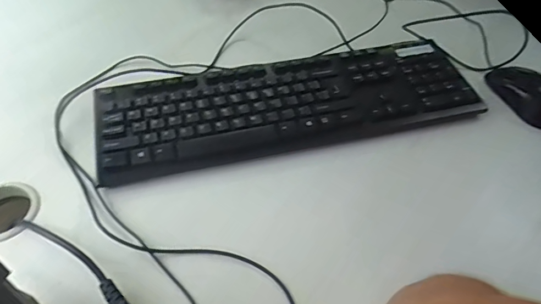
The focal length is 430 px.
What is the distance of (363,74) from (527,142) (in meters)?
0.21

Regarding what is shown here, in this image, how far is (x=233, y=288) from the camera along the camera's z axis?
1.217 ft

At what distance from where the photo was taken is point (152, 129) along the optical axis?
0.46m

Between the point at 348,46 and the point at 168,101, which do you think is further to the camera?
the point at 348,46

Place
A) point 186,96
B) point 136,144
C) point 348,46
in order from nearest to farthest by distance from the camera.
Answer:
point 136,144, point 186,96, point 348,46

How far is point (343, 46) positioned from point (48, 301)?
1.420 feet

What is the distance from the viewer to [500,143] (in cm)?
50.6

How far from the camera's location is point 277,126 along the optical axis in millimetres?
467

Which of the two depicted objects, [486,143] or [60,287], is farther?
[486,143]

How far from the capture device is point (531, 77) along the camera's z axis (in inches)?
20.88

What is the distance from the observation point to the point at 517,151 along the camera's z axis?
19.94 inches

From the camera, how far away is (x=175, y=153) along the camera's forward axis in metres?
0.44

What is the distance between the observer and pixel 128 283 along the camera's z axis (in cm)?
36.9

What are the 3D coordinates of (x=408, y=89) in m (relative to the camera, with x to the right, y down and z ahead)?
(0.164, -0.075, 0.509)

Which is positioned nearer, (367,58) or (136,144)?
(136,144)

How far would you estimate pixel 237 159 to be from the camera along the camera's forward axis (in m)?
0.45

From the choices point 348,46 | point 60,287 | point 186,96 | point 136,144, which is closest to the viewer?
point 60,287

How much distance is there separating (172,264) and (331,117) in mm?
229

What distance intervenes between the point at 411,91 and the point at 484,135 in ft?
0.33

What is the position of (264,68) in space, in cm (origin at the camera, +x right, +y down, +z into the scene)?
(-0.8, -10.5, 53.7)

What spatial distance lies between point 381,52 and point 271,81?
15.8cm

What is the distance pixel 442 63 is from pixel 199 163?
0.33 meters

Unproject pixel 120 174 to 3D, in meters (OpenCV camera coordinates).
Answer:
(-0.151, 0.022, 0.433)
